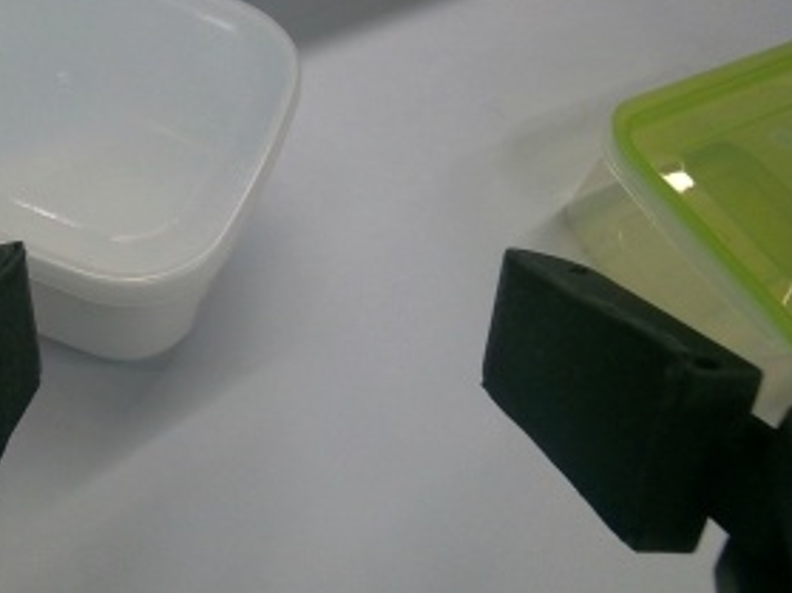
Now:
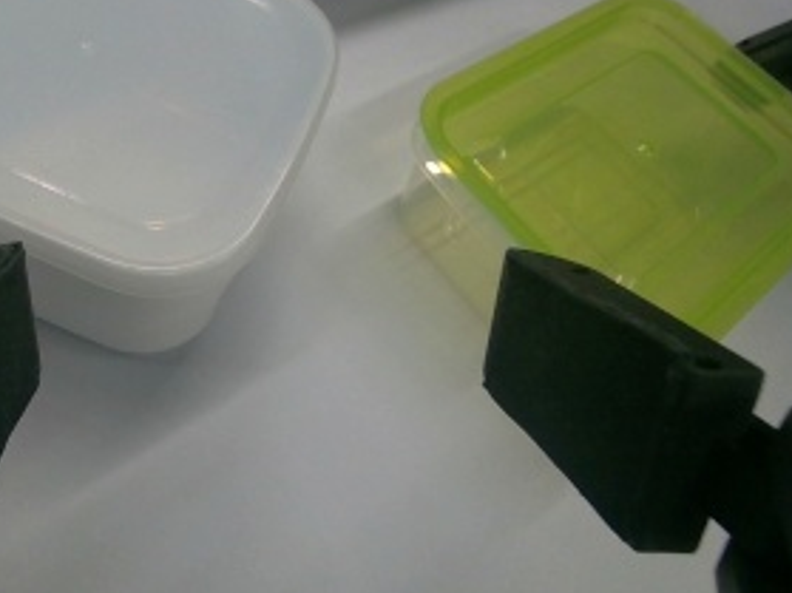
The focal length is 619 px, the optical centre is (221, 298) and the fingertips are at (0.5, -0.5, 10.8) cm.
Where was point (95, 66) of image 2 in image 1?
[71, 95]
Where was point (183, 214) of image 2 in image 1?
[157, 227]
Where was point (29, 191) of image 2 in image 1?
[11, 212]
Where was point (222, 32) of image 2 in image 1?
[191, 55]
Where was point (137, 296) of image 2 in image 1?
[116, 305]
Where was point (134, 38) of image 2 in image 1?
[108, 66]
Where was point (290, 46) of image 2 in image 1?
[254, 65]
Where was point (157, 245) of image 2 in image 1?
[132, 257]
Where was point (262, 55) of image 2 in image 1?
[228, 75]
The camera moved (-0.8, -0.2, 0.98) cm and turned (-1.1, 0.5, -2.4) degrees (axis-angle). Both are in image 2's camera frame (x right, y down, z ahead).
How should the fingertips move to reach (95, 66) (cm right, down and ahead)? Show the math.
Match in image 1: (71, 95)
Lens distortion: small
Without the rotation = (71, 95) rotated by (1.1, -0.5, 2.4) degrees = (73, 75)
Disparity in x = 73 − 95 = -22 px
Pixels from centre = 73 − 221 = -148 px
Depth = (focal length × move right − pixels from centre × move ahead) ÷ disparity = (619 × (-0.8) − (-148) × 0.98) ÷ (-22) = (-495.2 − (-145.04)) ÷ (-22) = -350.16 ÷ (-22) = 15.9 cm
Right of the camera = (x − centre x) × depth ÷ focal length = (95 − 221) × 15.9 ÷ 619 = -3.2 cm
Down from the camera = (y − centre y) × depth ÷ focal length = (66 − 298) × 15.9 ÷ 619 = -6.0 cm
Offset = (right, down, depth) − fingertips = (-3.2, -6.0, 15.9) − (0.5, -0.5, 10.8) = (-3.7, -5.5, 5.1) cm
Between the fingers? no
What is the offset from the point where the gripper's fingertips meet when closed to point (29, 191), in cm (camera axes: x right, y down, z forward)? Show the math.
Match in image 1: (11, 212)
Lens distortion: small
Without the rotation = (11, 212) rotated by (1.1, -0.5, 2.4) degrees = (8, 191)
Disparity in x = 8 − 29 = -21 px
Pixels from centre = 8 − 221 = -213 px
Depth = (focal length × move right − pixels from centre × move ahead) ÷ disparity = (619 × (-0.8) − (-213) × 0.98) ÷ (-21) = (-495.2 − (-208.74)) ÷ (-21) = -286.46 ÷ (-21) = 13.6 cm
Right of the camera = (x − centre x) × depth ÷ focal length = (29 − 221) × 13.6 ÷ 619 = -4.2 cm
Down from the camera = (y − centre y) × depth ÷ focal length = (191 − 298) × 13.6 ÷ 619 = -2.4 cm
Offset = (right, down, depth) − fingertips = (-4.2, -2.4, 13.6) − (0.5, -0.5, 10.8) = (-4.7, -1.9, 2.8) cm
Between the fingers? no
